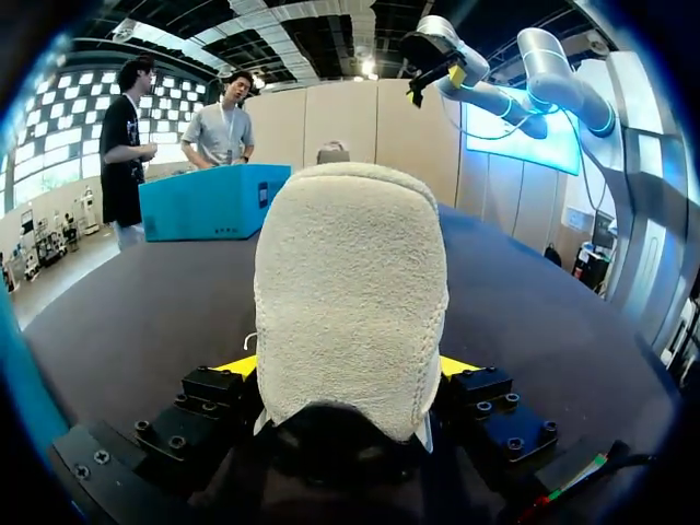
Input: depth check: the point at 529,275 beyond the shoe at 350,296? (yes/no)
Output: Yes.
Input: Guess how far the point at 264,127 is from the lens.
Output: 86.4 inches.
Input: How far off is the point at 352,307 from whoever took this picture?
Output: 2.3 inches.
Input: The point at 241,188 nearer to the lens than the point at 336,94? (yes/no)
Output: Yes.
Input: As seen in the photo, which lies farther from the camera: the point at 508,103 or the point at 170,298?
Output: The point at 508,103.
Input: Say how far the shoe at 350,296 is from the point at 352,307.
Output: 0.1 inches.
